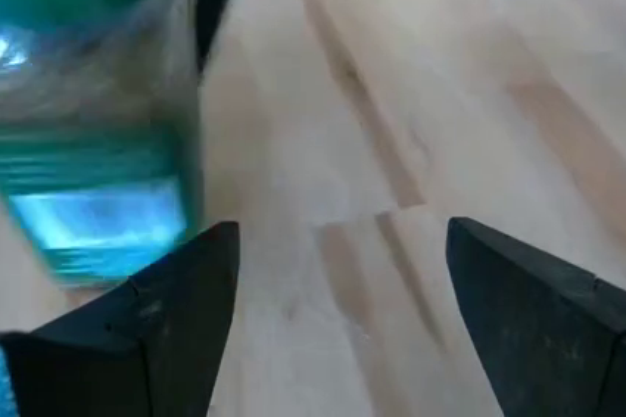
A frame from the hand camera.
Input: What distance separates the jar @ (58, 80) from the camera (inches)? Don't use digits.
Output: three inches
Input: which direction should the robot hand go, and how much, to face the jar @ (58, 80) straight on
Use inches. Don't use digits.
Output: left by two inches and up by two inches
